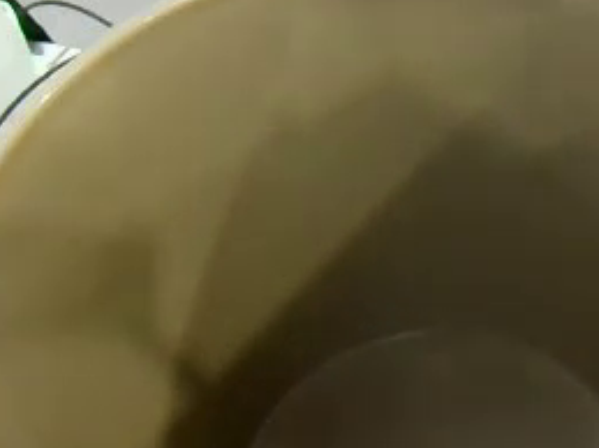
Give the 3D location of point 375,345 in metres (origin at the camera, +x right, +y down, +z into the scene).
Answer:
(0.014, 0.023, 0.159)

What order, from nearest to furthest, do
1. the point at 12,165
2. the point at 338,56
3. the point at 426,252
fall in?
the point at 12,165 → the point at 338,56 → the point at 426,252

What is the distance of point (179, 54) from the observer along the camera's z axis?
118 millimetres

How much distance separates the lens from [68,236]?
0.367ft

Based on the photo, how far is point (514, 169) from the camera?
12.9cm

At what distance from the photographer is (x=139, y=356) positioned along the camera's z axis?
4.93 inches

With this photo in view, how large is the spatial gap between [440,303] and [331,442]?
0.114 feet

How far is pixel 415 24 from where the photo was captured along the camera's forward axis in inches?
4.74

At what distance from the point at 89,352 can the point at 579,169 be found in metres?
0.077

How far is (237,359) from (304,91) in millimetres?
48

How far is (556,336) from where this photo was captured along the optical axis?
0.482 ft

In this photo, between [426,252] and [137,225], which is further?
[426,252]

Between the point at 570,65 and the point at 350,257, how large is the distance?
0.173 feet

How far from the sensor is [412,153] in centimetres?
13.4

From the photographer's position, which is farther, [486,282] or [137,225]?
[486,282]

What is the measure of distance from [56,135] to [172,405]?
0.048m

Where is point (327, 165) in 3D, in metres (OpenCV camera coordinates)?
(0.004, -0.009, 0.135)

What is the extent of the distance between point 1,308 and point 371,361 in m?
0.080

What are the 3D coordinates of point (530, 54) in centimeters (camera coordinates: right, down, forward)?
(3.3, -2.5, 11.5)

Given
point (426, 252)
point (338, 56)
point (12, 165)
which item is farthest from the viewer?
point (426, 252)

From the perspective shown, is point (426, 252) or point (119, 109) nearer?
point (119, 109)

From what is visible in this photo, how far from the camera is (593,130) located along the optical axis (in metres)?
0.115

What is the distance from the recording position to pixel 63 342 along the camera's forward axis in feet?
0.361
